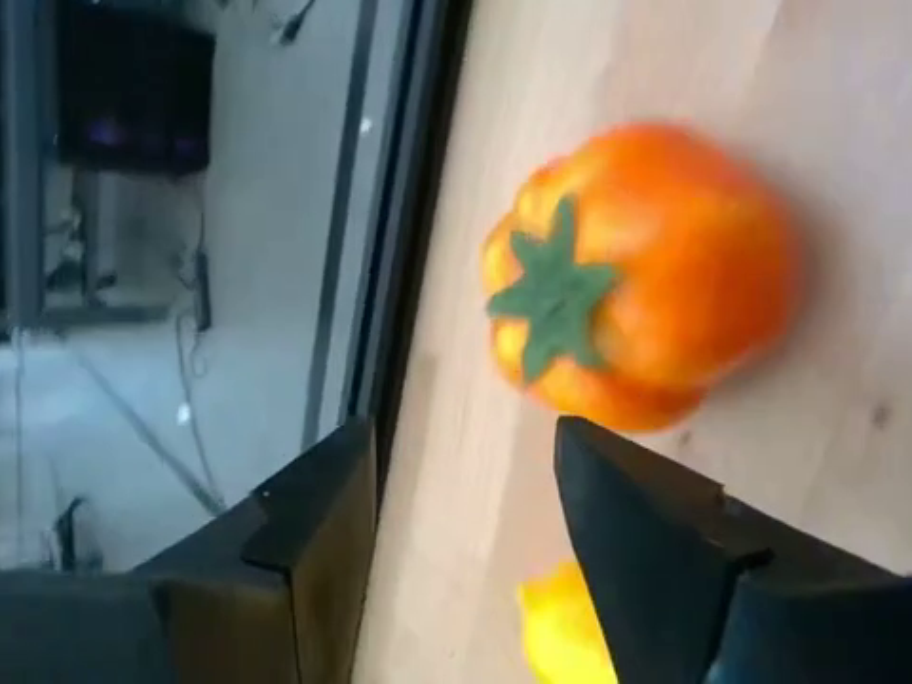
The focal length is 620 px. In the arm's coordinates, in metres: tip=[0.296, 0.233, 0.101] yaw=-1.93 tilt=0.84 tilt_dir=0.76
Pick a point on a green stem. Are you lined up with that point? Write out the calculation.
Green stem: pixel (555, 295)
Going straight down, the gripper lands at: (702, 406)
Offset right in the picture ≈ -0.011 m
Offset up in the picture ≈ 0.032 m
Picture right, in the arm's axes = (cos(yaw), sin(yaw)) = (cos(-1.93), sin(-1.93)) = (-0.352, -0.936)
Picture up, in the arm's axes = (-sin(yaw), cos(yaw)) = (0.936, -0.352)
Move = offset right × picture right + offset up × picture up = -0.011 × (-0.352, -0.936) + 0.032 × (0.936, -0.352) = (0.034, -0.001) m
New position = tip + move = (0.296, 0.233) + (0.034, -0.001) = (0.330, 0.232) m
Distance to move = √(0.034² + (-0.001)²) = 0.034 m
Lined up (within 0.02 m)? 0.034 ≥ 0.02, so no
